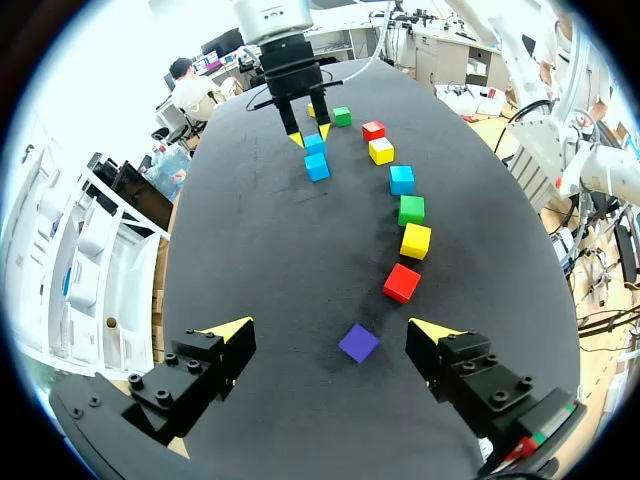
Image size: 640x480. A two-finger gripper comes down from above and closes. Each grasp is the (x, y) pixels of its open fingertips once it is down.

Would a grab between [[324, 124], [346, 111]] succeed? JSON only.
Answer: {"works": false, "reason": "slips"}

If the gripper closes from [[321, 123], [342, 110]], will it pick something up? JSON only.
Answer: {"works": false, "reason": "slips"}

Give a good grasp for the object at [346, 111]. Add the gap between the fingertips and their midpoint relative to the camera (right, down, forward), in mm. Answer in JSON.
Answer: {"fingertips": [[330, 122], [354, 117]], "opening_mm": 52, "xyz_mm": [27, -259, 382]}

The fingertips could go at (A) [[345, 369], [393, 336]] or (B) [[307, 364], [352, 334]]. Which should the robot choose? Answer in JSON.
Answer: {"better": "A", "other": "finger_hits_object"}

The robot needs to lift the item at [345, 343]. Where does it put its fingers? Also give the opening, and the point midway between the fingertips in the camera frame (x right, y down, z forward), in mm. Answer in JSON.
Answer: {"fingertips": [[342, 327], [377, 357]], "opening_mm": 52, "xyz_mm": [33, 106, 210]}

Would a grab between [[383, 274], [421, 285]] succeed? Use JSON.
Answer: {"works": true}

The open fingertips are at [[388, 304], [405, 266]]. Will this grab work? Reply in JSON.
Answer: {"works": true}

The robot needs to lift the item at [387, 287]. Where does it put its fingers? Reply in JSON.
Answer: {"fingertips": [[380, 275], [419, 297]]}

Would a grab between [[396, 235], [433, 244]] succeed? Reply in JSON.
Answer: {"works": true}

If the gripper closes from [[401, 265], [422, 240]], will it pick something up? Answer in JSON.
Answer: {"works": false, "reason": "finger_hits_object"}

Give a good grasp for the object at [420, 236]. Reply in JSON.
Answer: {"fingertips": [[394, 239], [433, 250]]}

